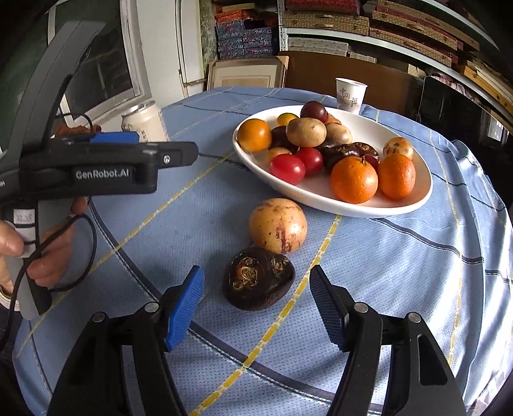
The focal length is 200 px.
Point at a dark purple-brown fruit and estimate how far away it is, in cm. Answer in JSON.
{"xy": [259, 276], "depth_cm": 11.9}
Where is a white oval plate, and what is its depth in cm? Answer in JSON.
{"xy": [310, 194], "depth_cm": 14.1}
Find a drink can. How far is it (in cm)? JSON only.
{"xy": [143, 119], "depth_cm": 20.4}
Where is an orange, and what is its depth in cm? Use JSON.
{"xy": [353, 179], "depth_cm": 15.1}
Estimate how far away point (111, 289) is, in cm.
13.0
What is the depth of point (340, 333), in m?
0.07
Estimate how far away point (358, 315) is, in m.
0.07
